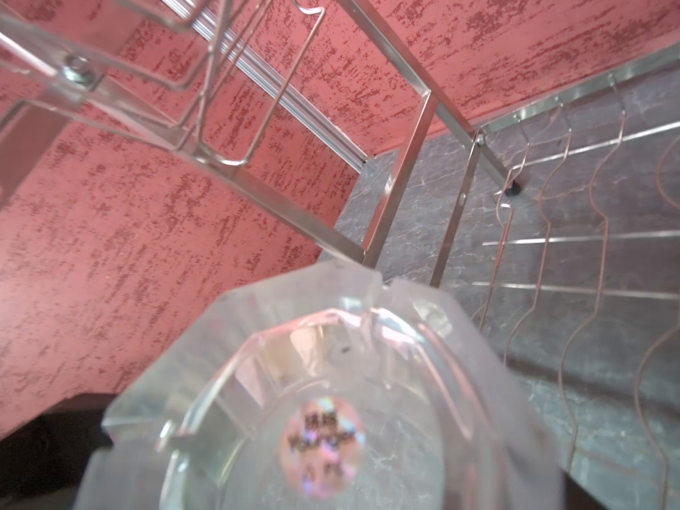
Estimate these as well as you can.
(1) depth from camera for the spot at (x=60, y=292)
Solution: 50.6 centimeters
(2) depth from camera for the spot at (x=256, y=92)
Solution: 63.1 centimeters
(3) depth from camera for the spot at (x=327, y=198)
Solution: 73.0 centimeters
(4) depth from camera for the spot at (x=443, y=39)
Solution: 37.4 centimeters
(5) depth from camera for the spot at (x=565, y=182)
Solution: 27.5 centimeters
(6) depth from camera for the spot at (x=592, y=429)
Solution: 18.7 centimeters
